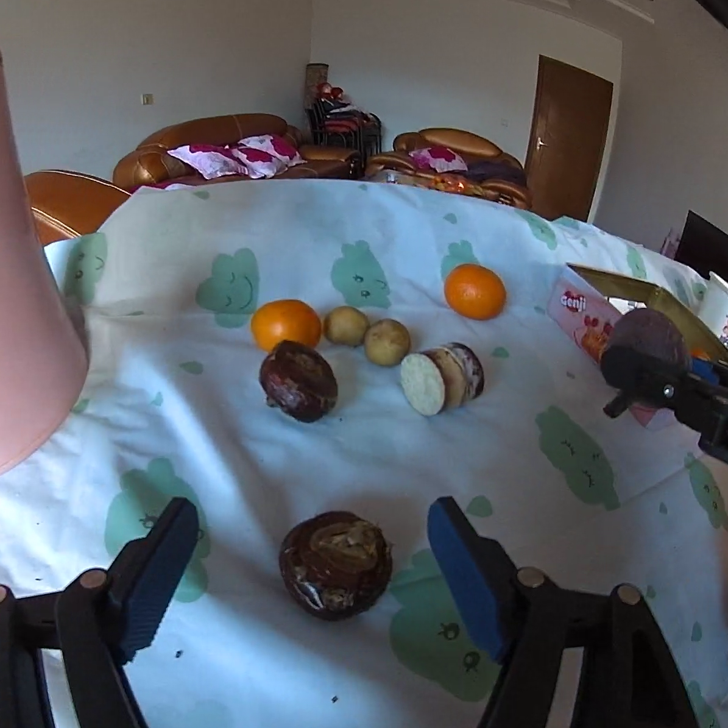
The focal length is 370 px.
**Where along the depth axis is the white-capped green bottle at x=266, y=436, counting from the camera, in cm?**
No white-capped green bottle in view.

